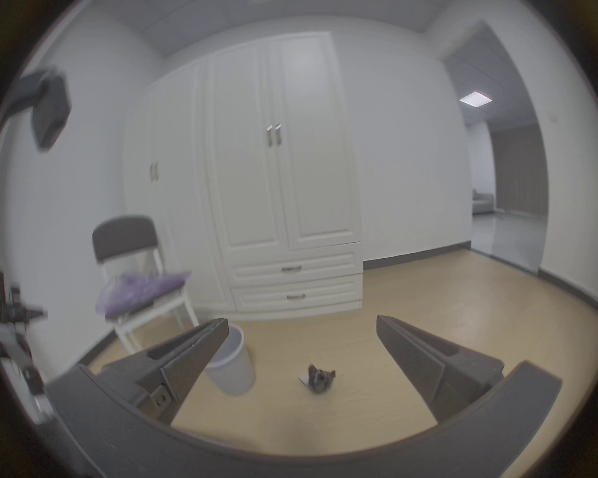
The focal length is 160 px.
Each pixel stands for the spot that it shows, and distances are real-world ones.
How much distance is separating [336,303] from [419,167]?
1459 millimetres

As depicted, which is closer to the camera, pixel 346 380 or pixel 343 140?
pixel 346 380

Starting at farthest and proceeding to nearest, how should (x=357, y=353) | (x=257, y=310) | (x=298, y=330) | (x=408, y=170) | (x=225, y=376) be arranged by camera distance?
(x=408, y=170) → (x=257, y=310) → (x=298, y=330) → (x=357, y=353) → (x=225, y=376)

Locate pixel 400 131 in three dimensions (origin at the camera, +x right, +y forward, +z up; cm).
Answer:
(95.2, 118.4, 100.5)

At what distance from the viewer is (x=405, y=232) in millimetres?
1394

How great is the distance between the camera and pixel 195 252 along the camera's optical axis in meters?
0.874

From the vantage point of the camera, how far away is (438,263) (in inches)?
51.11

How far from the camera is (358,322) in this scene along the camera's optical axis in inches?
32.62

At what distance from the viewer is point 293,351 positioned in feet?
2.309

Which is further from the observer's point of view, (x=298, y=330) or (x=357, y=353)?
(x=298, y=330)

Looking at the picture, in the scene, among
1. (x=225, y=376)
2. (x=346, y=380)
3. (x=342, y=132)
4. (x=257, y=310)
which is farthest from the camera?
(x=257, y=310)

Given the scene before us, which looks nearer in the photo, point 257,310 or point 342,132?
point 342,132

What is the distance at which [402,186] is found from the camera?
1299mm

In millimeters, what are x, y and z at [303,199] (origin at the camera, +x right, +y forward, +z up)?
(24, 800, 198)

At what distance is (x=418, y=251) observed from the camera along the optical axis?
1443 millimetres

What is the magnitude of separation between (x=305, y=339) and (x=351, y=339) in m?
0.241

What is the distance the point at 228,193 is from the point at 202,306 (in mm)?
785

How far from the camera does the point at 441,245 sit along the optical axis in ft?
4.623

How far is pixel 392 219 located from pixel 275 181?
45.63 inches

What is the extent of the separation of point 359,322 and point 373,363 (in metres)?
0.285

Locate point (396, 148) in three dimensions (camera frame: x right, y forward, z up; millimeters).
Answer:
(899, 1224, 832)

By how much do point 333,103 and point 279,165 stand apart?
1.464 feet

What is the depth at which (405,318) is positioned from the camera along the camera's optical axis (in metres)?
0.765
